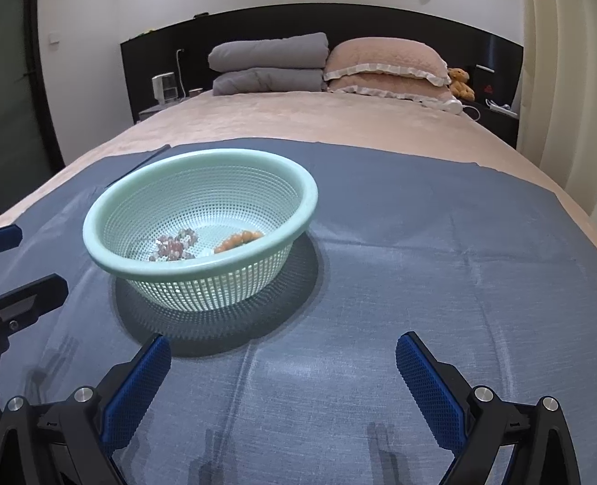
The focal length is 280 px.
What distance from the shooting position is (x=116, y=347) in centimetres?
18.6

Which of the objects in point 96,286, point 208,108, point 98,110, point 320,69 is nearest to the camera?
point 96,286

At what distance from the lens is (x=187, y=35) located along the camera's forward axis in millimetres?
1468

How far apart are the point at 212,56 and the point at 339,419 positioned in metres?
1.615

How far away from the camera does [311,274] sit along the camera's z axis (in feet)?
0.835

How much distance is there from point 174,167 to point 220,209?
7.4 centimetres

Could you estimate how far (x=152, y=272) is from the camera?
145mm

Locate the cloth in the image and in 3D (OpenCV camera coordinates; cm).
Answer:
(439,272), at (14.1, 2.8, 25.3)

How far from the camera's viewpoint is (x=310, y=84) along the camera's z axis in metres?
1.249

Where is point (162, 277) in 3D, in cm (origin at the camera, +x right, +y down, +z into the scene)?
(-7.8, 1.9, 14.7)

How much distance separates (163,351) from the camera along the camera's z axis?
94 mm

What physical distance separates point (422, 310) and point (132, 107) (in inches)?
98.74

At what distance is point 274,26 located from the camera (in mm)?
1391

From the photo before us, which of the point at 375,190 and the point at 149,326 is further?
the point at 375,190

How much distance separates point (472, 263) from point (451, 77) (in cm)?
166.5

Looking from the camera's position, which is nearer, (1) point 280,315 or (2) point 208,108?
(1) point 280,315

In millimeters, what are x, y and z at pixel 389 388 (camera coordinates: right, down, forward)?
(63, 98, 165)

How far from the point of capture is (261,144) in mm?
519
